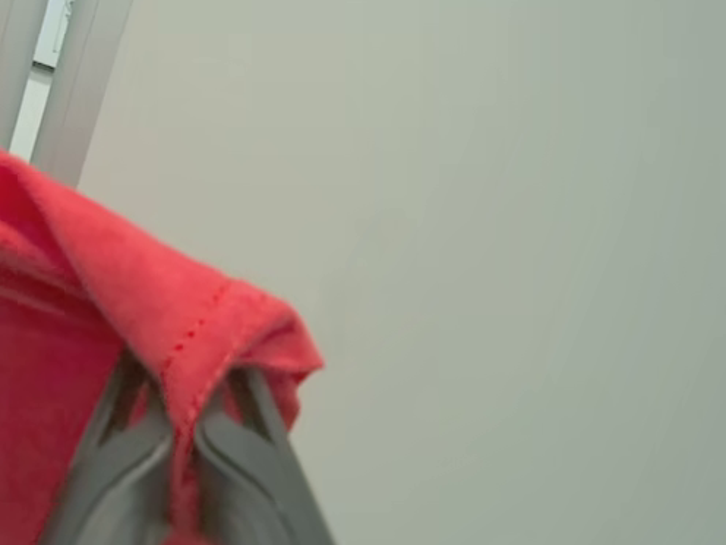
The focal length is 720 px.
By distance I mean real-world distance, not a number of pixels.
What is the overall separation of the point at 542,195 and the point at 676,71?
4.58 inches

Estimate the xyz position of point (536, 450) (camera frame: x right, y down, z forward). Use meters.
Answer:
(0.115, 0.123, 0.547)

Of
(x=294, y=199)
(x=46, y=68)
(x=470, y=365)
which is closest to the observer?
(x=46, y=68)

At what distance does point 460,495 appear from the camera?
537 mm

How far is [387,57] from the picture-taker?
47.4 centimetres

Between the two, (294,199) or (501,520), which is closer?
(294,199)

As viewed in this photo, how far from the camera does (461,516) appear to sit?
540 mm

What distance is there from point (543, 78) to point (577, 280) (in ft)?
0.440

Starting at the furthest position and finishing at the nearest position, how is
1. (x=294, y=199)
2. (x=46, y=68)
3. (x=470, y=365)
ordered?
1. (x=470, y=365)
2. (x=294, y=199)
3. (x=46, y=68)

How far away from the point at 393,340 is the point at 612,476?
0.623ft

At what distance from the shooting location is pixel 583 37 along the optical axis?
51.0 centimetres

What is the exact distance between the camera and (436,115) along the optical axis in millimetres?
489

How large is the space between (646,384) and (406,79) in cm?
26.8

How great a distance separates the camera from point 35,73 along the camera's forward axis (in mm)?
410

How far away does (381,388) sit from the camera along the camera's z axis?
1.663 ft

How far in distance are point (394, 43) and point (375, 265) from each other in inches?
5.53

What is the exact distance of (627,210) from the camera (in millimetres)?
537

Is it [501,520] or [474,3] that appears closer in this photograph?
[474,3]

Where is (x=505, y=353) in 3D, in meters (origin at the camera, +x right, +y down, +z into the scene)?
(0.092, 0.055, 0.529)

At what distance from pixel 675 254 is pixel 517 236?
0.362 feet

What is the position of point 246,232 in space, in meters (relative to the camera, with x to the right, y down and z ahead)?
(-0.072, -0.025, 0.462)

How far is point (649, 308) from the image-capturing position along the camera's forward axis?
1.812 ft
